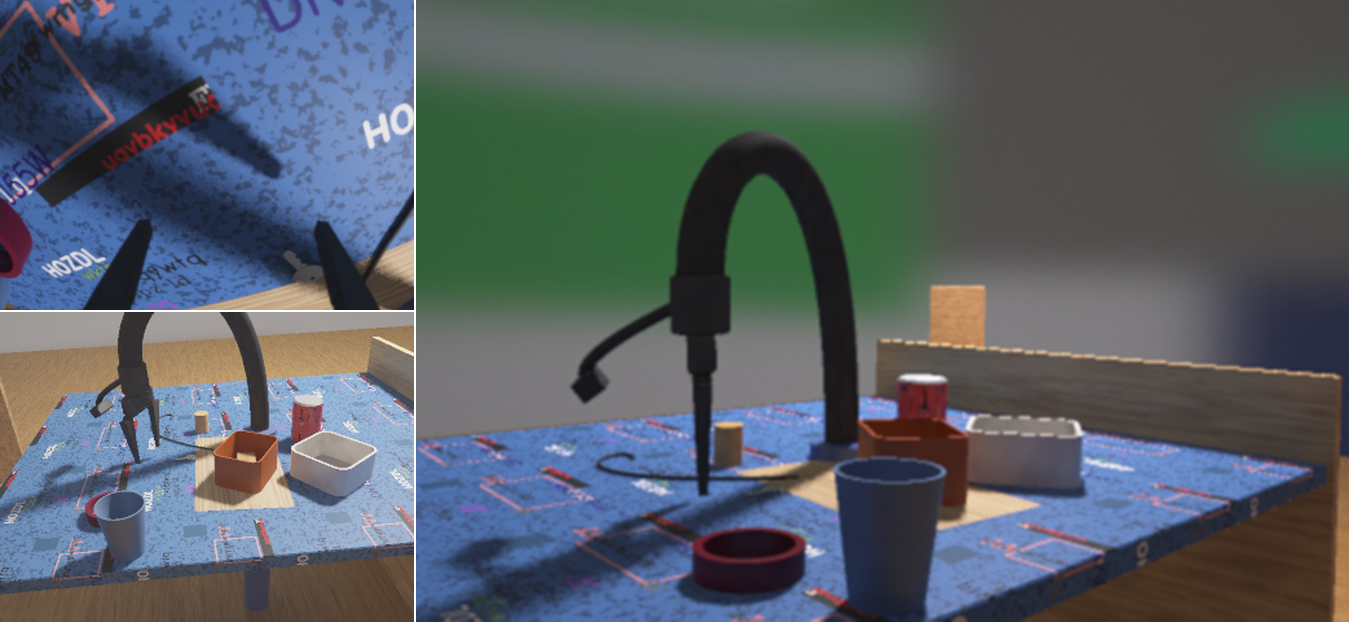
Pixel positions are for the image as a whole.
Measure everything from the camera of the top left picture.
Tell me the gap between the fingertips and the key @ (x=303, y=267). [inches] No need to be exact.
4 inches

